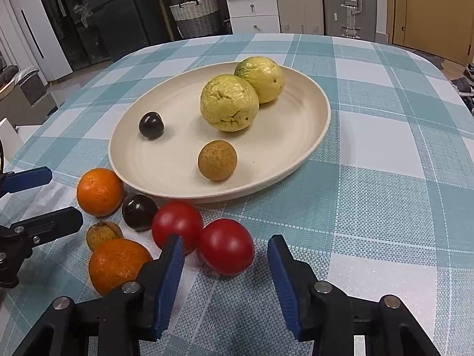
<question>Do you know how wide the dark plum is (cm)?</question>
<answer>Approximately 2.4 cm.</answer>
<question>What does the brown longan measure across (cm)?</question>
<answer>2.7 cm wide.</answer>
<question>Please tell me the depth of the brown longan as seen from the camera. I need it in cm.</question>
<answer>It's roughly 15.8 cm from the lens.</answer>
<question>depth of the red tomato
I need it in cm.</question>
<answer>I'd estimate 11.7 cm.</answer>
<question>What's the z-distance of the dark plum from the camera (cm)?</question>
<answer>21.3 cm or so.</answer>
